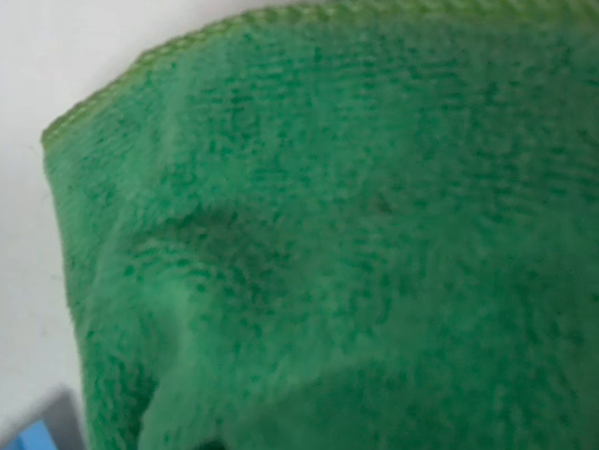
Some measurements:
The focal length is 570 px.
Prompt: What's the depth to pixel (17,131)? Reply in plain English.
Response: The scene depth at pixel (17,131) is 0.128m.

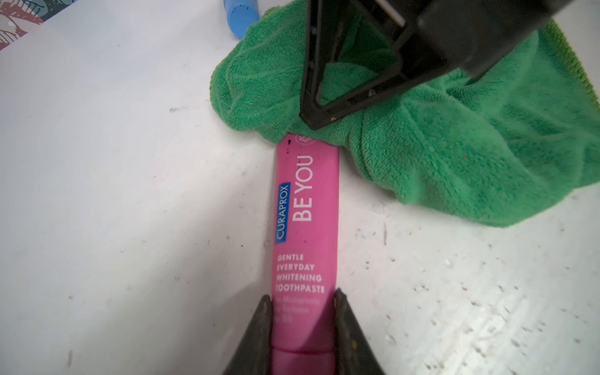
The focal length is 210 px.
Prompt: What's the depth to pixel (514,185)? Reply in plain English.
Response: The scene depth at pixel (514,185) is 0.088m.

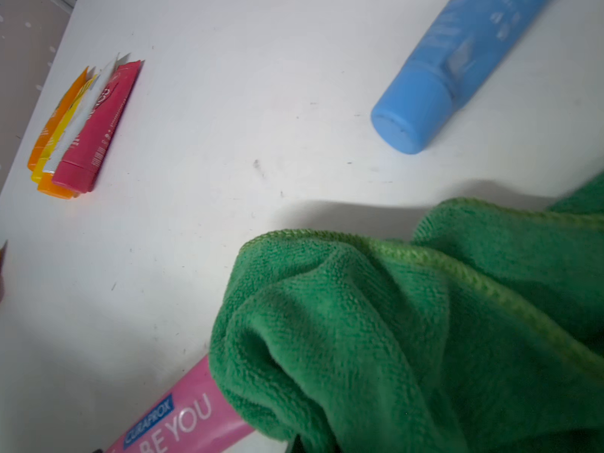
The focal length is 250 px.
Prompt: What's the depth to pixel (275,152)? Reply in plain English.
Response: The scene depth at pixel (275,152) is 0.163m.

